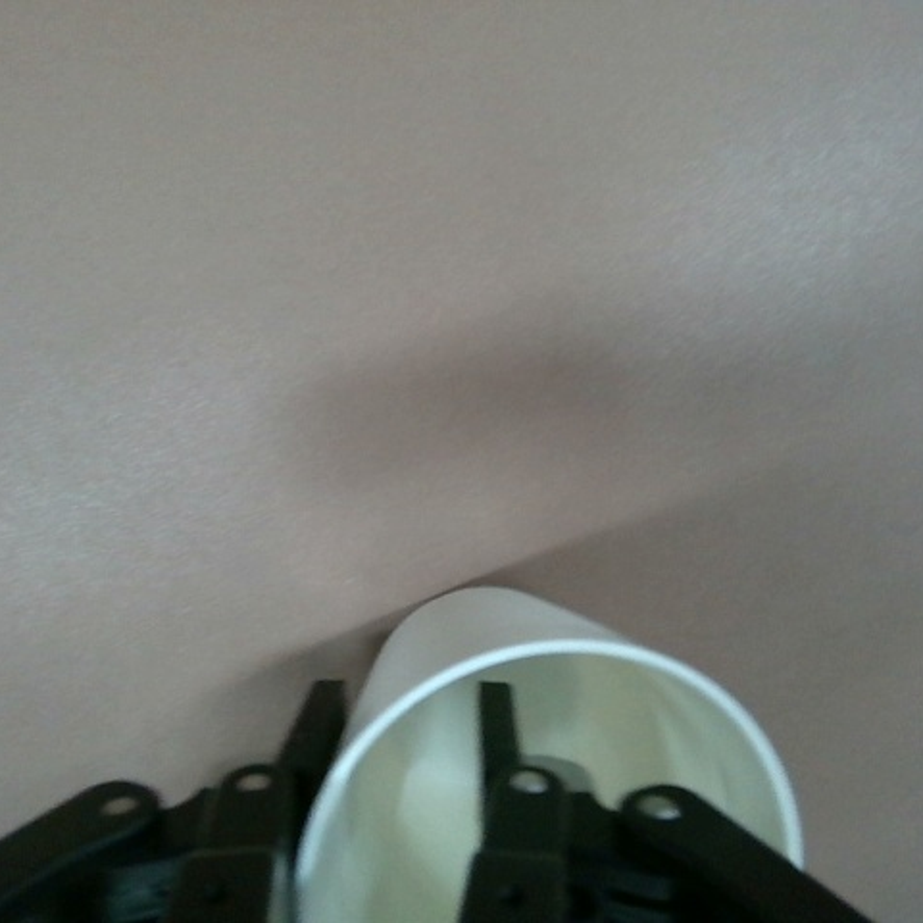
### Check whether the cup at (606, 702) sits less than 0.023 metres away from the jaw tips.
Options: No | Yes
No

